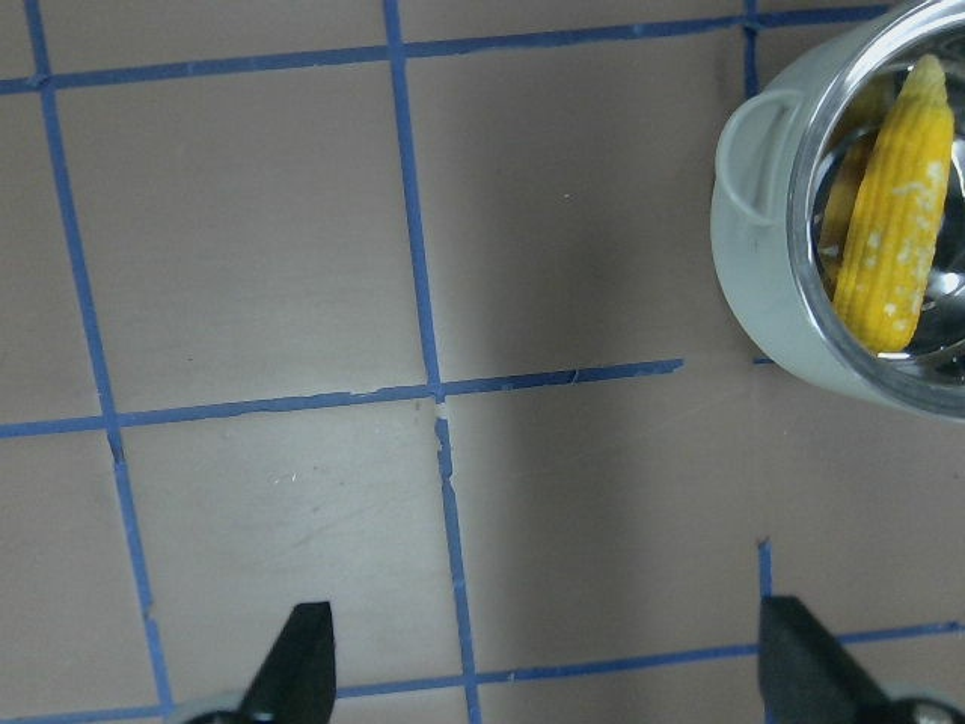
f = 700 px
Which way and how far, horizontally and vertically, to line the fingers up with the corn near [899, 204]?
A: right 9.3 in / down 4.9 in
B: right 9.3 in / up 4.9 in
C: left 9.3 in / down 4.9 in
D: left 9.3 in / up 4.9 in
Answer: B
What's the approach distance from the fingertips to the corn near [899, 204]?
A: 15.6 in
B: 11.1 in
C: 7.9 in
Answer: B
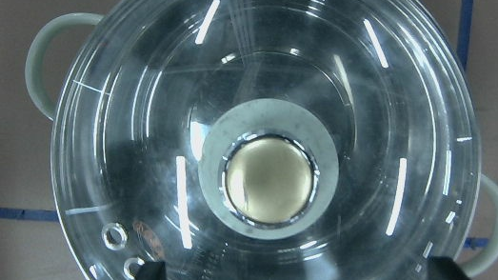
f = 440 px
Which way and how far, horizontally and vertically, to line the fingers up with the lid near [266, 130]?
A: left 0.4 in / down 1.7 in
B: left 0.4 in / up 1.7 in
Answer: B
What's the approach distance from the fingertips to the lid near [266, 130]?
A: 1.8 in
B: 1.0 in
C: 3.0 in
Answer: A
